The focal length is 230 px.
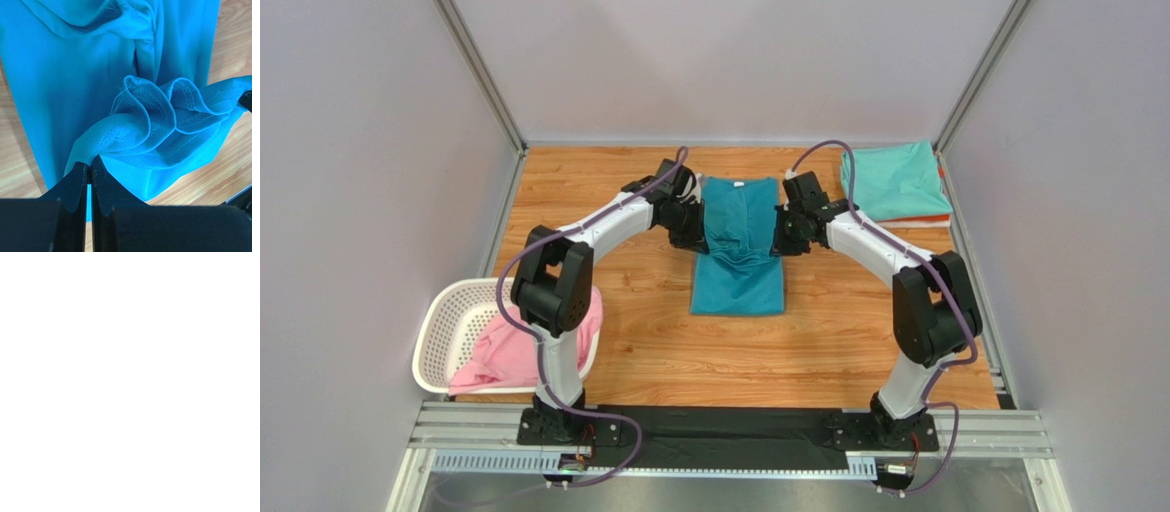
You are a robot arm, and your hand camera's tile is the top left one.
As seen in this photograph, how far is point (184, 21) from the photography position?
215 mm

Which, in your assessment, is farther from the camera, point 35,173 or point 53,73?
point 35,173

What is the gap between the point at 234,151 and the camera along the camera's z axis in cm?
40.5

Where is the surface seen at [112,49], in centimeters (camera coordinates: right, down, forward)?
(-1.1, -6.2, 18.5)

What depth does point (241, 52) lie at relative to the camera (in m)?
0.296

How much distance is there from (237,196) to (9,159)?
0.477m

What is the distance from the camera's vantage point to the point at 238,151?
0.414m

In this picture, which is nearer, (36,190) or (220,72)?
(36,190)

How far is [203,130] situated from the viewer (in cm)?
17.9

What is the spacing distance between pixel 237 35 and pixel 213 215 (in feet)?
0.955

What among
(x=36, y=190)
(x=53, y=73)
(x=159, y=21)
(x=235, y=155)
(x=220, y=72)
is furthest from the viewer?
(x=235, y=155)

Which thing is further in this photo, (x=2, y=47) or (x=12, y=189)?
(x=12, y=189)

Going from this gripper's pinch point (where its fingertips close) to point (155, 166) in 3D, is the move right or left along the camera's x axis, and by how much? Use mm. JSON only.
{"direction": "right", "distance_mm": 44}

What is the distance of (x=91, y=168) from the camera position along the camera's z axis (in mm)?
114

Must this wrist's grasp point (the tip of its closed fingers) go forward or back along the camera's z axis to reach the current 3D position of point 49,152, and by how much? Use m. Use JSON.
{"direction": "forward", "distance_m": 0.043}

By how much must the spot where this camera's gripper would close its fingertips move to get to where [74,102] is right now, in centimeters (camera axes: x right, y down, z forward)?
(-1.9, -4.0, 3.8)

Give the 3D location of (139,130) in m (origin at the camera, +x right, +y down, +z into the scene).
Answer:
(0.008, 0.003, 0.147)

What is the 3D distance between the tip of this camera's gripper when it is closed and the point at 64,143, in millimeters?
56

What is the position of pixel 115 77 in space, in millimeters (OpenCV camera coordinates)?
(-9, -42, 197)

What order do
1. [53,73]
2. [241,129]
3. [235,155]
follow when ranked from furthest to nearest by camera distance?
[235,155], [241,129], [53,73]

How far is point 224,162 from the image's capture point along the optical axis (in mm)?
406

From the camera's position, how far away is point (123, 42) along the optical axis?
0.186 meters

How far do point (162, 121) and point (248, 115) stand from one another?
26.9cm

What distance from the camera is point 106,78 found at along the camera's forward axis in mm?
193

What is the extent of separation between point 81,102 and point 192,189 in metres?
0.275

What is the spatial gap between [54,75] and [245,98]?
0.152 metres

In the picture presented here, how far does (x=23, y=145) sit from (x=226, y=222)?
0.592ft
